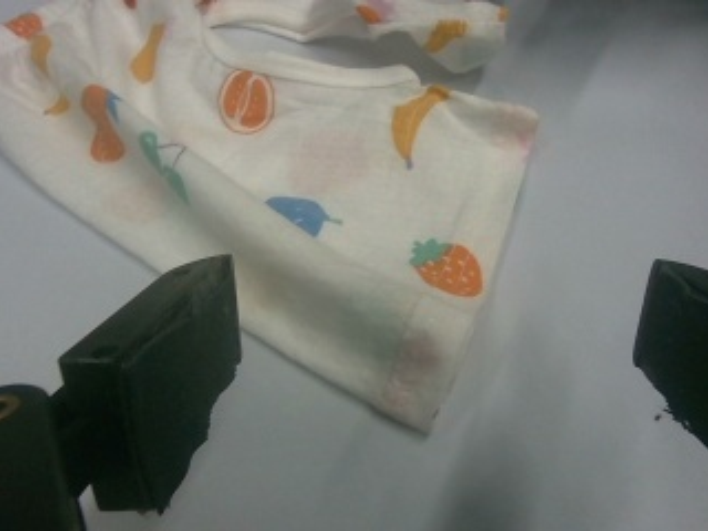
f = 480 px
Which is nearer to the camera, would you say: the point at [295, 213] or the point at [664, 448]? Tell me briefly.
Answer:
It's the point at [664, 448].
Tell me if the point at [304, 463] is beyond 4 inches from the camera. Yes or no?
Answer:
Yes
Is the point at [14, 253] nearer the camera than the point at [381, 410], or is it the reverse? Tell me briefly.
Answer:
The point at [381, 410] is the nearer one.
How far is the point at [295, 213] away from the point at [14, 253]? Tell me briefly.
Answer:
Estimated: 3.9 inches.
